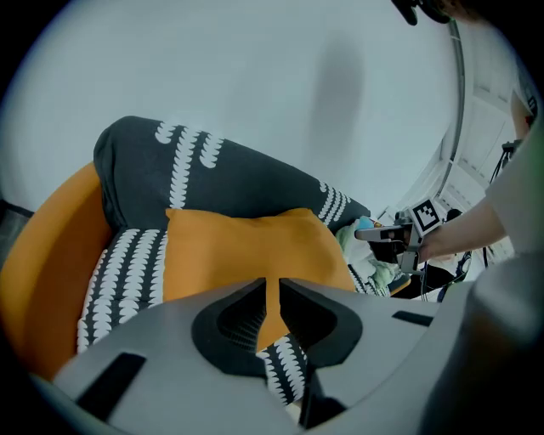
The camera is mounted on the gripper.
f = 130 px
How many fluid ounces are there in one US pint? There are 16 US fluid ounces in one US pint.
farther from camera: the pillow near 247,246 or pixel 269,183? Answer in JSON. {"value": "pixel 269,183"}
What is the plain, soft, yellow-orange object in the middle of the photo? A pillow.
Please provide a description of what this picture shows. A wide-angle view past a gripper shows a seat with cushions and patterned fabric against a plain wall, while a person at the right holds a device bearing a black-and-white square marker.
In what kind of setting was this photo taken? It was taken indoors, in front of a seat placed against a pale wall.
